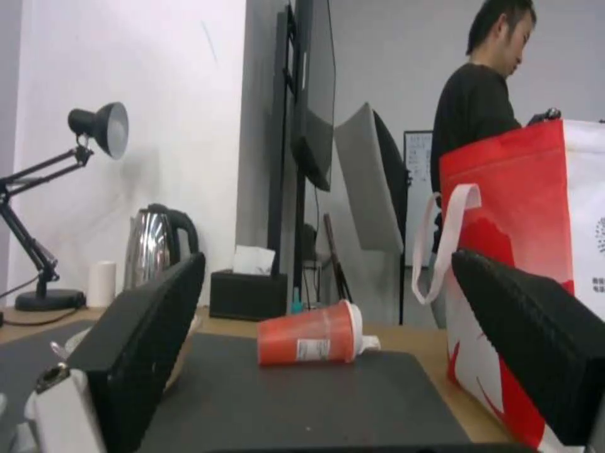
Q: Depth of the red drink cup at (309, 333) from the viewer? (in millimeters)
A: 557
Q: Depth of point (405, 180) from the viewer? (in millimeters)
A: 2055
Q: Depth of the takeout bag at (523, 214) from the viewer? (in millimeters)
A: 336
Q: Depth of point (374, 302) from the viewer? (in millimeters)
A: 3362
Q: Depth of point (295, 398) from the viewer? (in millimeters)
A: 450
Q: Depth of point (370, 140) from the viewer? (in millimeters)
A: 1787
